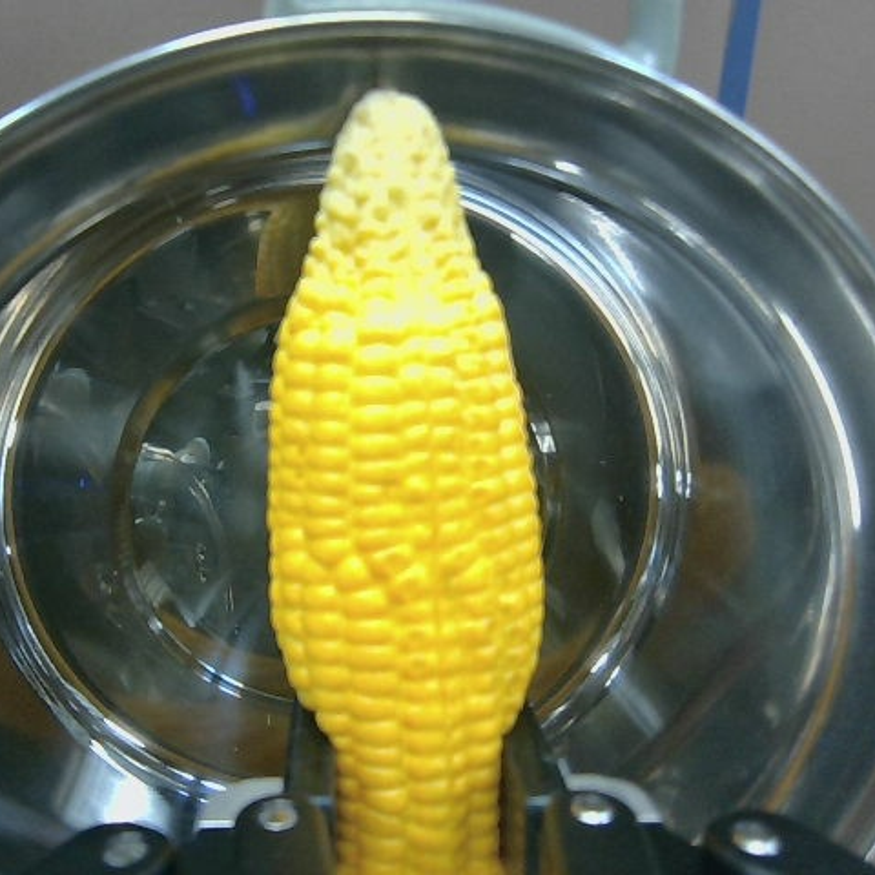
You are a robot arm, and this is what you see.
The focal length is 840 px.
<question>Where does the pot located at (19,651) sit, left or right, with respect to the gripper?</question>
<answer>Left</answer>
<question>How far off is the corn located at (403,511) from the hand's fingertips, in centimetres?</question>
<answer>6.0 centimetres</answer>
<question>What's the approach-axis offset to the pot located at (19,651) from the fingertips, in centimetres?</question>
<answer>7.7 centimetres</answer>
